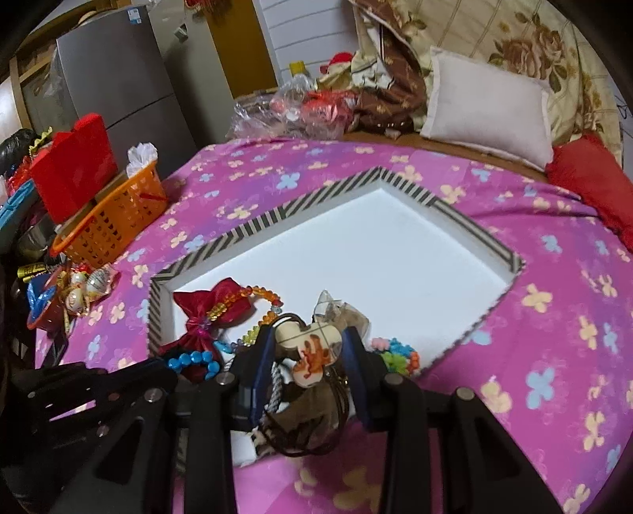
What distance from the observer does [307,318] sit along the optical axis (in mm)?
211

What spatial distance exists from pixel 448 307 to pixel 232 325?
20.0 cm

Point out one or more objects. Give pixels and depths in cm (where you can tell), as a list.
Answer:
- striped-rim white tray [273,217]: 27.9 cm
- brown cord [342,403]
- blue bead bracelet [194,360]
- red bow [229,317]: 21.1 cm
- orange basket [111,221]: 37.1 cm

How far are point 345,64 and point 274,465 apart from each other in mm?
983

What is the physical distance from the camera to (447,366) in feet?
0.50

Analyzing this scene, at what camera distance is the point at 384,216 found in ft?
0.91

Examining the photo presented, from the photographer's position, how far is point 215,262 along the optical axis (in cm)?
27.8

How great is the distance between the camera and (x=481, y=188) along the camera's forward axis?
27.2cm

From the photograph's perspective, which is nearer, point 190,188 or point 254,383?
point 254,383

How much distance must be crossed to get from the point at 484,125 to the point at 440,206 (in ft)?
1.54

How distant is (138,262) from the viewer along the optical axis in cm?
35.7

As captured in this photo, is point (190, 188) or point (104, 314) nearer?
point (104, 314)

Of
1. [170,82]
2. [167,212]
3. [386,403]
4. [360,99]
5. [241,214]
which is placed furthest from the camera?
[170,82]

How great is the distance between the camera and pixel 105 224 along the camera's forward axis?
35.7cm

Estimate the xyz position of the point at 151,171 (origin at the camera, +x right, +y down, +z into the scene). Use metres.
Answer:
(-0.324, -0.208, 0.405)

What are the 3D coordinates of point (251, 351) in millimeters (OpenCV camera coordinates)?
(-22, 34, 95)

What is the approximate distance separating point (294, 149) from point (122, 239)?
448 millimetres

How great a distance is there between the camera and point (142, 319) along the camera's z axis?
0.858 feet
